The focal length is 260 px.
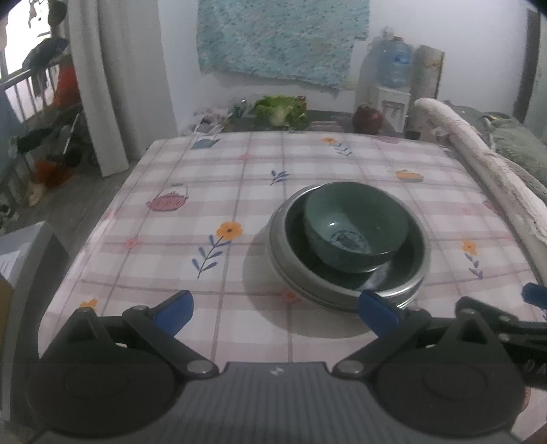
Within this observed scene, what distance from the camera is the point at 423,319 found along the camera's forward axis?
0.080 metres

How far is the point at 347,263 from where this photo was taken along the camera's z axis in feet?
0.789

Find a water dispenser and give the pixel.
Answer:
(393, 85)

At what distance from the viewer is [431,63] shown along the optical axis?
1.414m

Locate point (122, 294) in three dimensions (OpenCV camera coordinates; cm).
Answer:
(-19.3, 7.7, 27.2)

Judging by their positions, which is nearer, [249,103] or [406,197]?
[406,197]

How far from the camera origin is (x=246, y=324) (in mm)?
252

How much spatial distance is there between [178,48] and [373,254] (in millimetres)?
1971

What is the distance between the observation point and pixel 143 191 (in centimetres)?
43.4

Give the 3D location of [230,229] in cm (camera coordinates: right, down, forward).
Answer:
(-6.4, -0.6, 35.5)

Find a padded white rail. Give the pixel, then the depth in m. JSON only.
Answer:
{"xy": [485, 164], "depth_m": 0.451}

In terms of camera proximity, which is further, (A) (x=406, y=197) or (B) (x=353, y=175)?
(B) (x=353, y=175)

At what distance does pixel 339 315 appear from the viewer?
0.841 feet

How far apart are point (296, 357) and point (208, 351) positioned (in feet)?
0.285

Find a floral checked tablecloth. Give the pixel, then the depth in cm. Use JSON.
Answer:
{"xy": [212, 191], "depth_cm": 42.1}

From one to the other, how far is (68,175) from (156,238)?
6.476 ft

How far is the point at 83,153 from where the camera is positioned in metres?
1.699

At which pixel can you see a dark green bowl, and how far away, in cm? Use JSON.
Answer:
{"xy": [356, 227], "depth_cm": 31.7}

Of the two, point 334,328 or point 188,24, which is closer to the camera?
point 334,328

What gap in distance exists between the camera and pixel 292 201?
11.50 inches

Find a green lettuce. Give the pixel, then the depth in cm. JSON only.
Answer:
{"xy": [282, 111], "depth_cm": 70.3}

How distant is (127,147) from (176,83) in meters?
0.582
